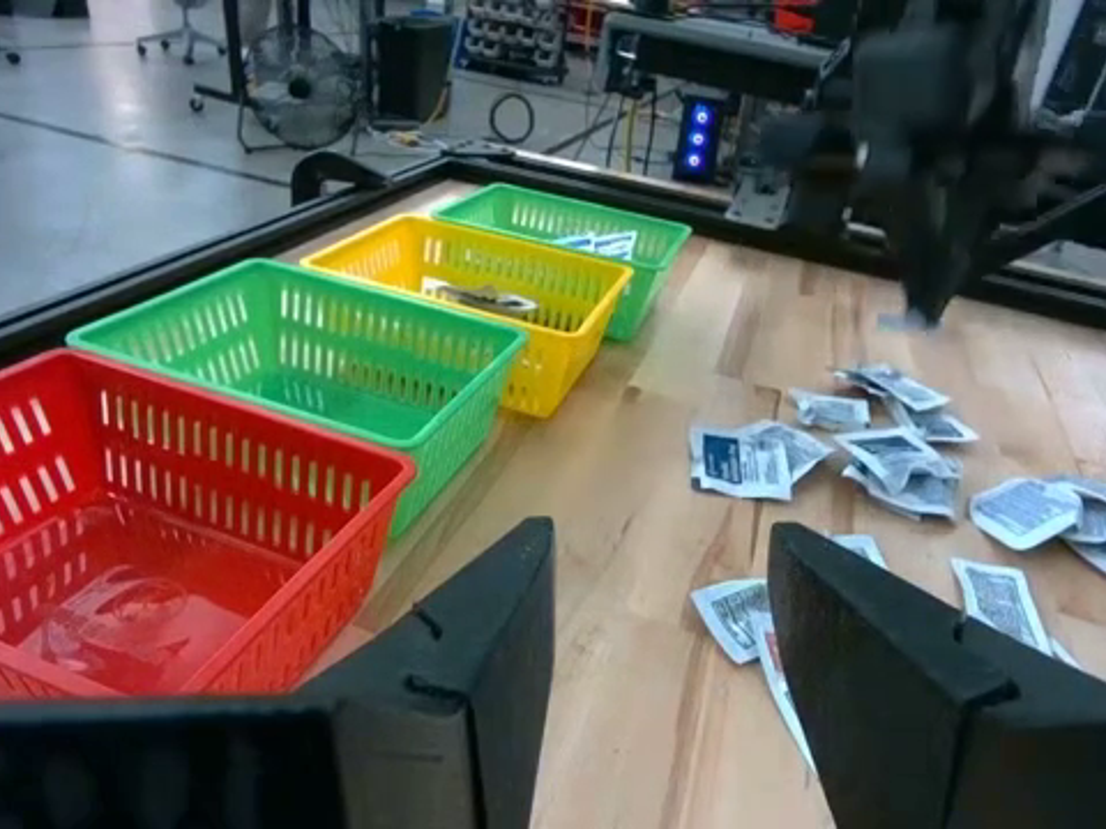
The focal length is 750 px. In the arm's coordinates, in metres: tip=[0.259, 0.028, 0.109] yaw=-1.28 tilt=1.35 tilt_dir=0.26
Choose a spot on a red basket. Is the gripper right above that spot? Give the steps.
Red basket: pixel (120, 528)
Where the gripper would land: below the picture
Offset right in the picture ≈ -0.177 m
Offset up in the picture ≈ 0.132 m
Picture right, in the arm's axes = (cos(yaw), sin(yaw)) = (cos(-1.28), sin(-1.28)) = (0.287, -0.958)
Picture up, in the arm's axes = (-sin(yaw), cos(yaw)) = (0.958, 0.287)
Move = offset right · picture right + offset up · picture up = -0.177 · (0.287, -0.958) + 0.132 · (0.958, 0.287) = (0.076, 0.207) m
Target = tip + move = (0.259, 0.028) + (0.076, 0.207) = (0.335, 0.235) m
Length of the move = √(0.076² + 0.207²) = 0.221 m
Lined up (within 0.02 m)? 0.221 ≥ 0.02, so no
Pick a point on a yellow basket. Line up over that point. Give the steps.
Yellow basket: pixel (413, 249)
Where the gripper would land: below the picture
Offset right in the picture ≈ -0.119 m
Offset up in the picture ≈ 0.382 m
Picture right, in the arm's axes = (cos(yaw), sin(yaw)) = (cos(-1.28), sin(-1.28)) = (0.287, -0.958)
Picture up, in the arm's axes = (-sin(yaw), cos(yaw)) = (0.958, 0.287)
Move = offset right · picture right + offset up · picture up = -0.119 · (0.287, -0.958) + 0.382 · (0.958, 0.287) = (0.332, 0.224) m
Target = tip + move = (0.259, 0.028) + (0.332, 0.224) = (0.591, 0.252) m
Length of the move = √(0.332² + 0.224²) = 0.400 m
Lined up to begin with (within 0.02 m)? 0.400 ≥ 0.02, so no
